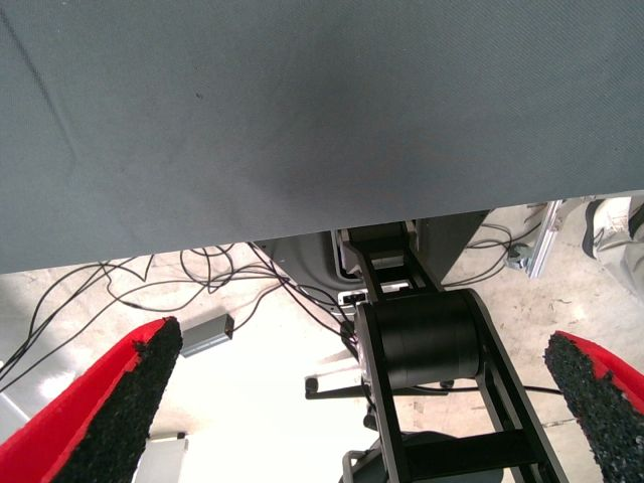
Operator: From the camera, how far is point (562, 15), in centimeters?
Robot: around 17.9 centimeters
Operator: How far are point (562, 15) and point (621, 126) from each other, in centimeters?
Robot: around 7.5 centimeters
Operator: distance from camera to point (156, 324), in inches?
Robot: around 3.3 inches
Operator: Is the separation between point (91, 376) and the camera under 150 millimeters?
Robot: yes
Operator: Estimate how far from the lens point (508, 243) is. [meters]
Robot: around 1.273 meters
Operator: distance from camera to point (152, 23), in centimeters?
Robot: around 16.7 centimeters
